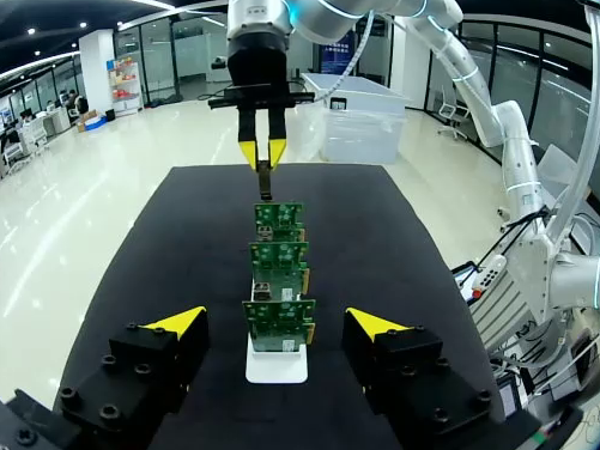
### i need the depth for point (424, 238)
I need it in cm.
52.2 cm

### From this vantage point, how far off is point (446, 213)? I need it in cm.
197.2 cm

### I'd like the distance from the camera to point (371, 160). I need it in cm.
251.9 cm

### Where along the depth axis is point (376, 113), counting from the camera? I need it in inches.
87.1 in

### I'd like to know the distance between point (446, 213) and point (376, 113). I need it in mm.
1153 mm

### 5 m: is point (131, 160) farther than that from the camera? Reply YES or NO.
NO

